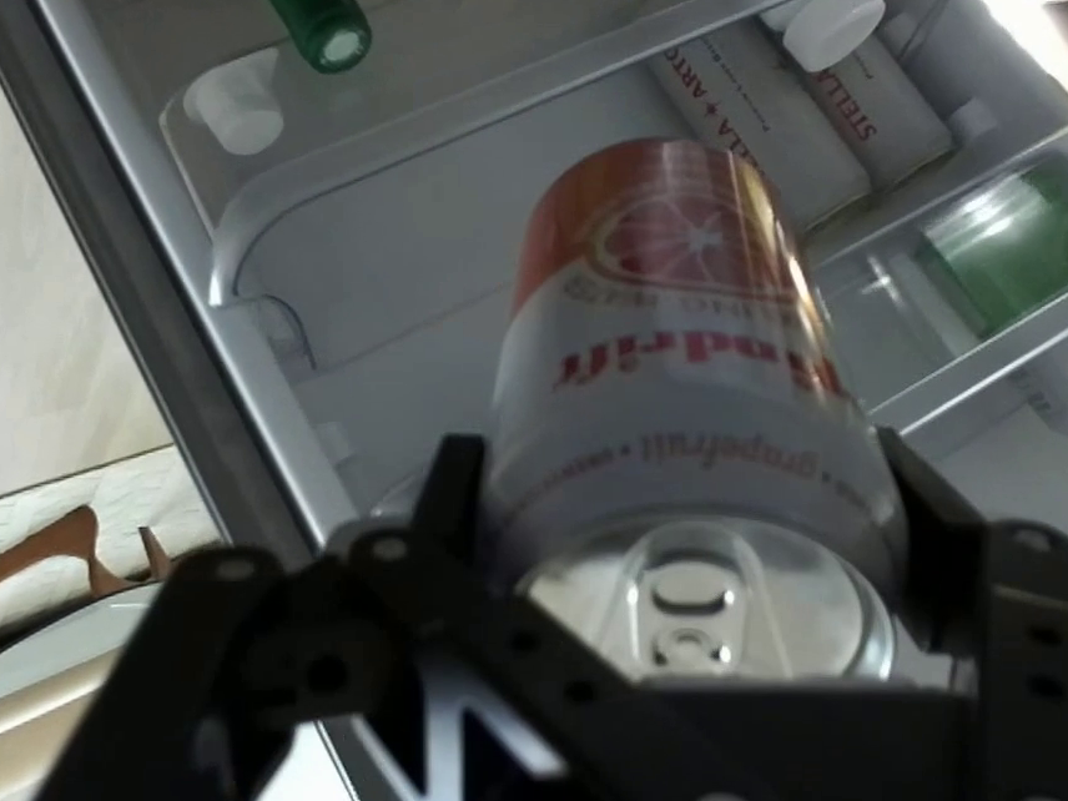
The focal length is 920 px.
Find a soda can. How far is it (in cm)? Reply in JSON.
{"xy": [696, 519], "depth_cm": 12.4}
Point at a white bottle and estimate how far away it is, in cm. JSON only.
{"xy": [829, 18], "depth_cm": 42.5}
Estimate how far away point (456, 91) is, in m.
0.39
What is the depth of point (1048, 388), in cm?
38.6
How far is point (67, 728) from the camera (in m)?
3.28
